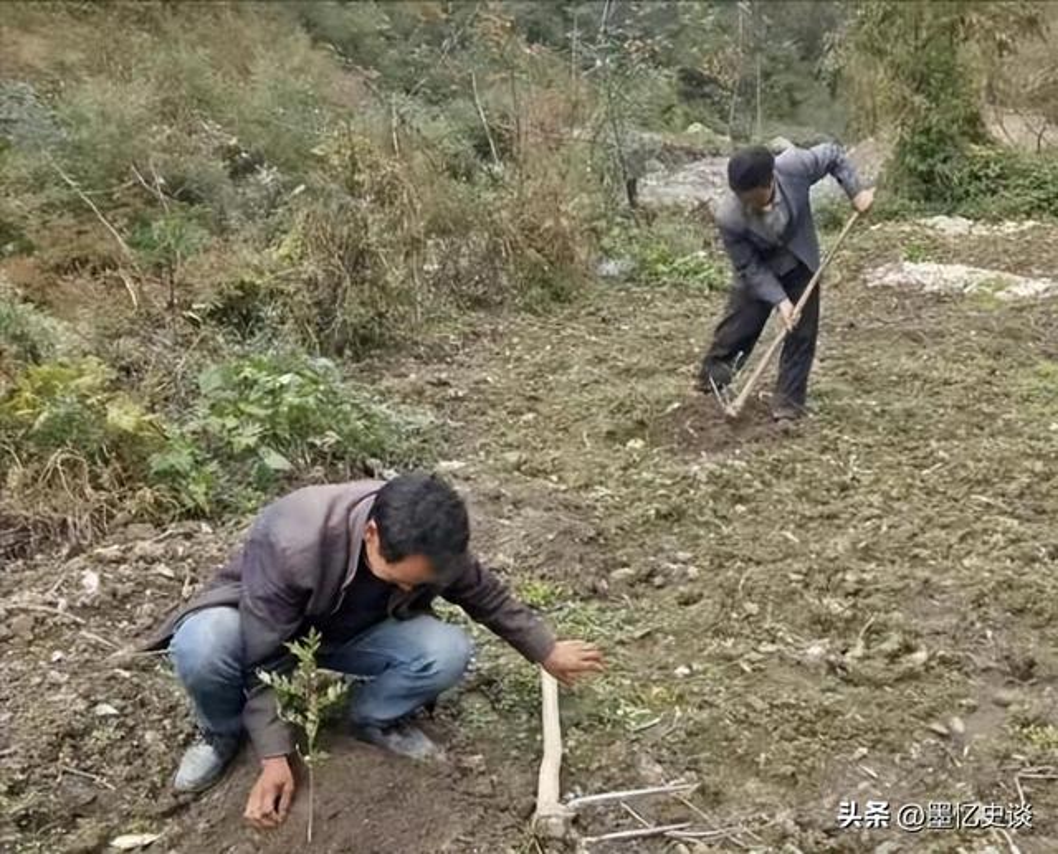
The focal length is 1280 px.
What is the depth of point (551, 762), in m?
2.971
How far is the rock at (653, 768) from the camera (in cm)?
310.9
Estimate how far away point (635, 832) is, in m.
2.872
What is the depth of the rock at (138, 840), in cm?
289.3
